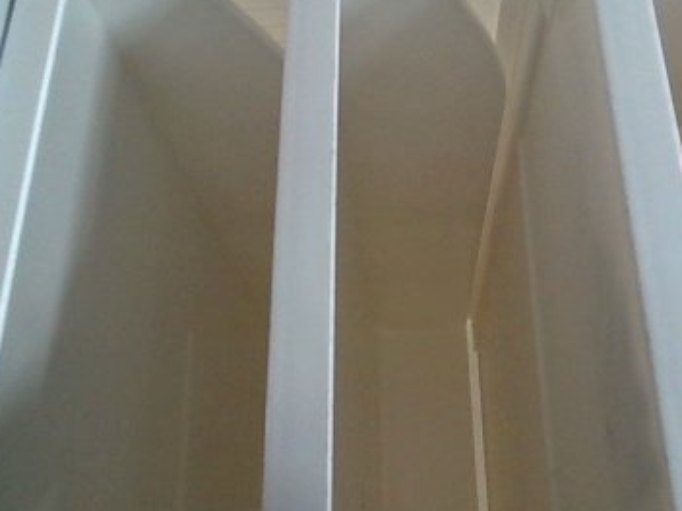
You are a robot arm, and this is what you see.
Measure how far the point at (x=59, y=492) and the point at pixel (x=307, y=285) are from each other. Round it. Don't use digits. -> eight centimetres
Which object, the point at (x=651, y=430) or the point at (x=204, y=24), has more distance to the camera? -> the point at (x=204, y=24)
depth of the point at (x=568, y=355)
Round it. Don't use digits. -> nineteen centimetres
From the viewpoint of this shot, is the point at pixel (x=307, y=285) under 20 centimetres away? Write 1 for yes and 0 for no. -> 1
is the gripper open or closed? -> i can't tell, since no gripper fingers are clearly visible in this photo.
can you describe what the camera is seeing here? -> it's a close-up of some pale, deep compartments or slots with nothing obvious inside them. light grey-white edges run up and down the picture, and the inner walls look beige and shadowy. the image is a bit soft, so it's hard to say exactly what the thing is.
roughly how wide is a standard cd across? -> about 12 cm
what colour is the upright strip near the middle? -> pale grey-white
